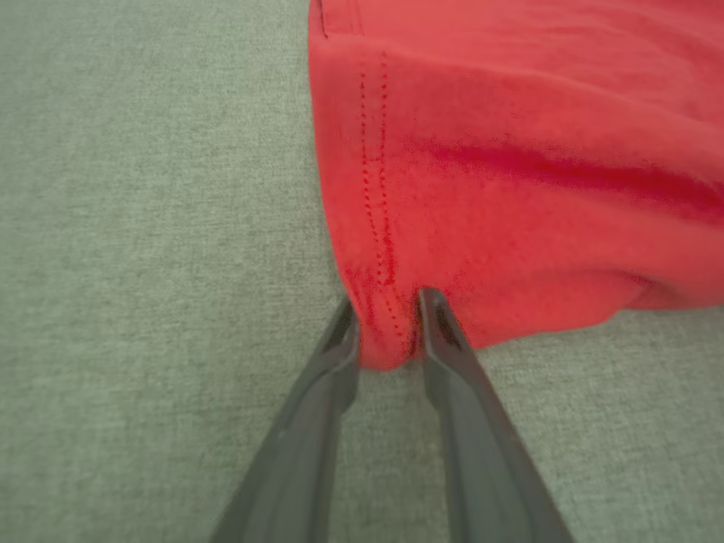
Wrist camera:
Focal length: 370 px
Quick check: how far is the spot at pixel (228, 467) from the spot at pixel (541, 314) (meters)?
distance from the spot at pixel (228, 467) to the spot at pixel (541, 314) is roughly 0.085 m
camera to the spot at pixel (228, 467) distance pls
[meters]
Looking through the camera, the spot at pixel (228, 467) is about 0.086 m away.
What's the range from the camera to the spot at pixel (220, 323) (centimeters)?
In this image, the depth of the spot at pixel (220, 323) is roughly 9.9 cm.
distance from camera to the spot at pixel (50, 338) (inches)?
The spot at pixel (50, 338) lies at roughly 3.9 in from the camera.
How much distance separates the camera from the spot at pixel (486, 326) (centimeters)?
Seen from the camera, the spot at pixel (486, 326) lies at a depth of 9.5 cm.
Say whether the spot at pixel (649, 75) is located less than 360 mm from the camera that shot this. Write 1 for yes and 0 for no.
1
